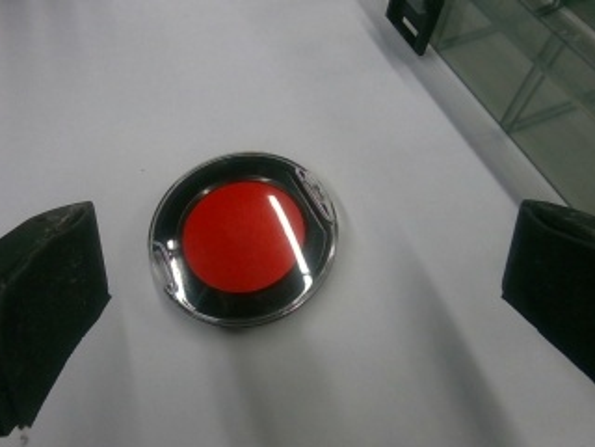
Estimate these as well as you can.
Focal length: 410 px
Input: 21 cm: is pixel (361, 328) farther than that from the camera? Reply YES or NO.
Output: NO
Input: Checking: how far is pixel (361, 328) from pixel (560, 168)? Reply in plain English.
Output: Between pixel (361, 328) and pixel (560, 168), the distance is 8.2 cm.
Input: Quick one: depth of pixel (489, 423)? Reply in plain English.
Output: By my estimate, pixel (489, 423) is 11.1 cm from the camera.
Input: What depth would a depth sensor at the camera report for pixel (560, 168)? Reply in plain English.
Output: Pixel (560, 168) is at a depth of 13.3 cm.
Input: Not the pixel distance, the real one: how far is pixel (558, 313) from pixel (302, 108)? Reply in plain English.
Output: Pixel (558, 313) and pixel (302, 108) are 11.7 cm apart.
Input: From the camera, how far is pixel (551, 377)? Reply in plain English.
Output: From the viewpoint of this photo, pixel (551, 377) is 11.6 cm away.
